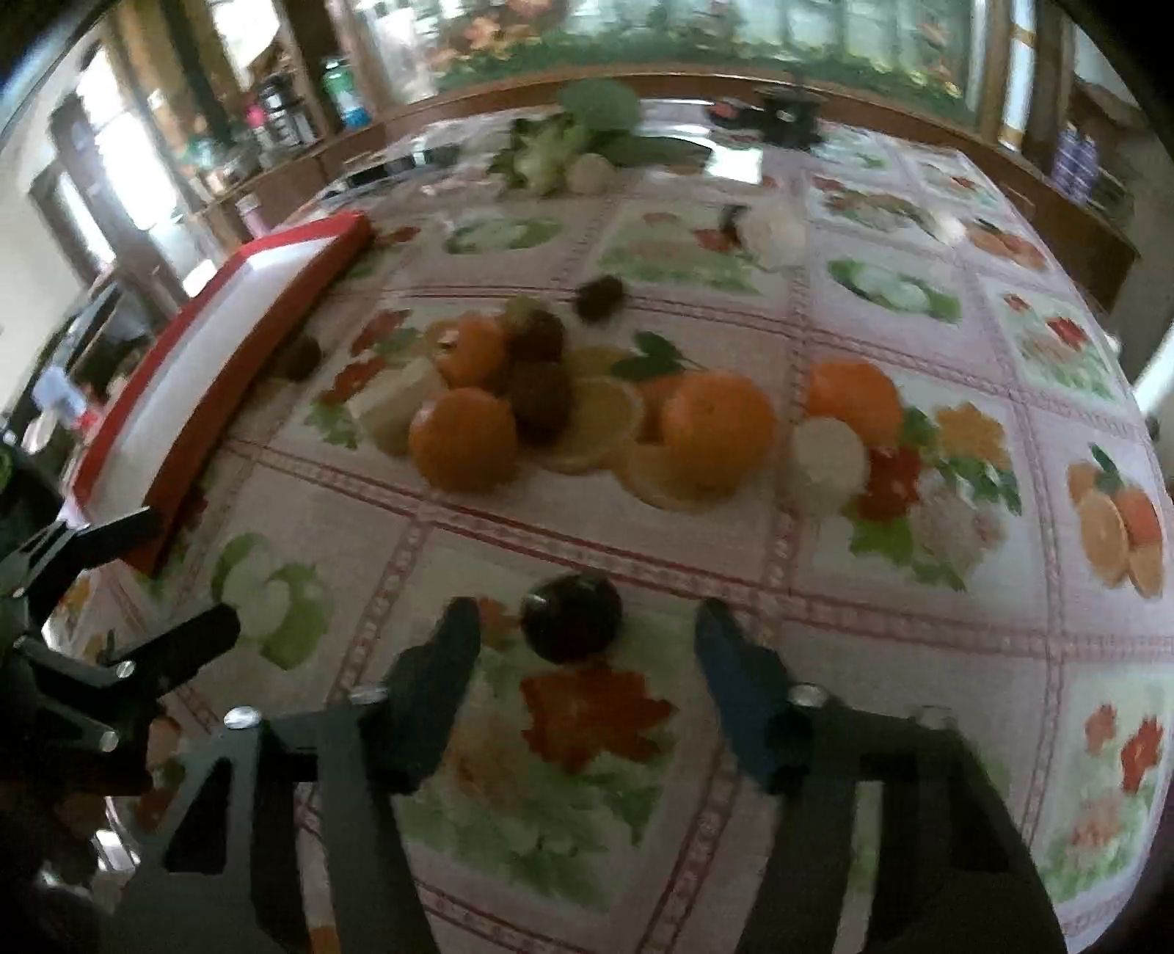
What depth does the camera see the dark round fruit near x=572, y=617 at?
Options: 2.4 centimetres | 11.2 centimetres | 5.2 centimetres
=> 11.2 centimetres
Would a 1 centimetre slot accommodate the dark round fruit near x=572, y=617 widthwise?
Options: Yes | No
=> No
